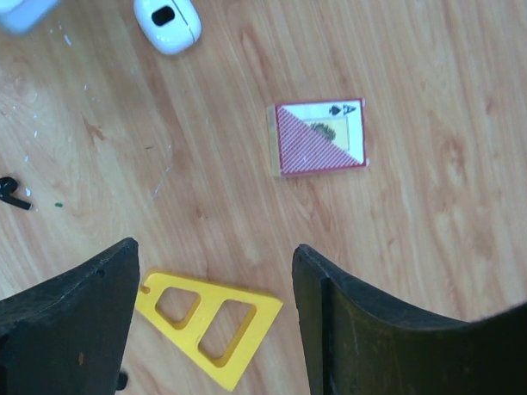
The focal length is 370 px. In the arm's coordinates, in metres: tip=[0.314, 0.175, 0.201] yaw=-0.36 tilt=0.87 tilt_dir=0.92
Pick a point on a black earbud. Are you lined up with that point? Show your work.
Black earbud: at (3, 187)
Spot straight below the gripper: (158, 213)
Error right in the image ≈ -0.118 m
Error up in the image ≈ 0.025 m
Image right, in the arm's axes = (cos(yaw), sin(yaw)) = (cos(-0.36), sin(-0.36)) = (0.936, -0.352)
Image up, in the arm's axes = (-sin(yaw), cos(yaw)) = (0.352, 0.936)
Move = error right × image right + error up × image up = -0.118 × (0.936, -0.352) + 0.025 × (0.352, 0.936) = (-0.102, 0.065) m
Goal = tip + move = (0.314, 0.175) + (-0.102, 0.065) = (0.212, 0.240) m
Distance to move = √((-0.102)² + 0.065²) = 0.121 m
Lined up (within 0.02 m)? 0.121 ≥ 0.02, so no
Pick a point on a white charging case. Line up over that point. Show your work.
White charging case: at (168, 19)
Spot straight below the gripper: (158, 213)
Error right in the image ≈ 0.006 m
Error up in the image ≈ 0.156 m
Image right, in the arm's axes = (cos(yaw), sin(yaw)) = (cos(-0.36), sin(-0.36)) = (0.936, -0.352)
Image up, in the arm's axes = (-sin(yaw), cos(yaw)) = (0.352, 0.936)
Move = error right × image right + error up × image up = 0.006 × (0.936, -0.352) + 0.156 × (0.352, 0.936) = (0.061, 0.144) m
Goal = tip + move = (0.314, 0.175) + (0.061, 0.144) = (0.375, 0.319) m
Distance to move = √(0.061² + 0.144²) = 0.156 m
Lined up already (within 0.02 m)? 0.156 ≥ 0.02, so no
